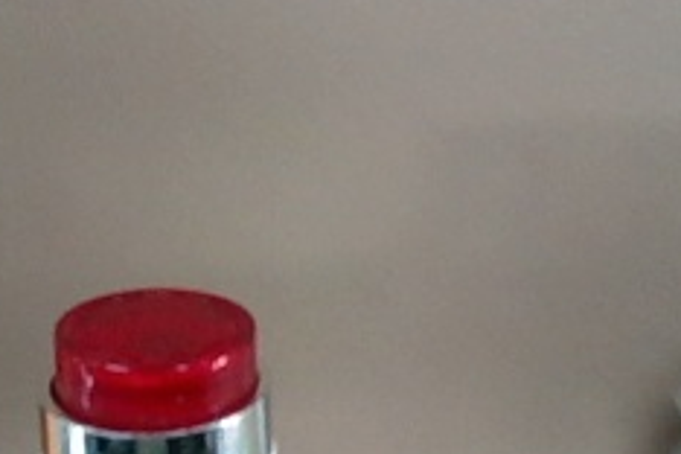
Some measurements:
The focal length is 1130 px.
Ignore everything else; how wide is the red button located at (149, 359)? 23 mm
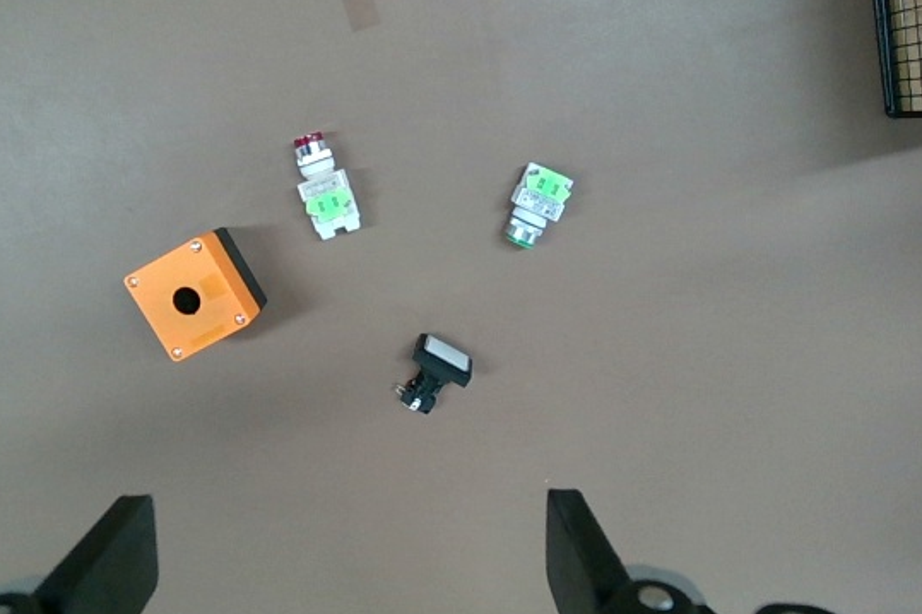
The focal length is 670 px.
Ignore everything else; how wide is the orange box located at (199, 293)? 86 mm
